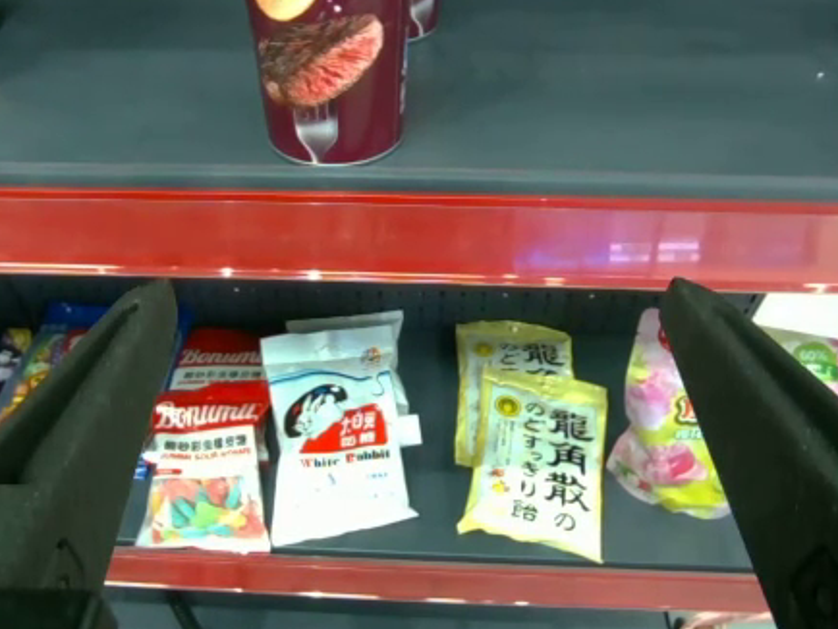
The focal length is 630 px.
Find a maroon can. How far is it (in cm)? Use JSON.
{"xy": [327, 20], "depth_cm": 23.1}
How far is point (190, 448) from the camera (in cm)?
62.7
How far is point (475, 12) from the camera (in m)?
0.399
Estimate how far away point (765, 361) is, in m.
0.096
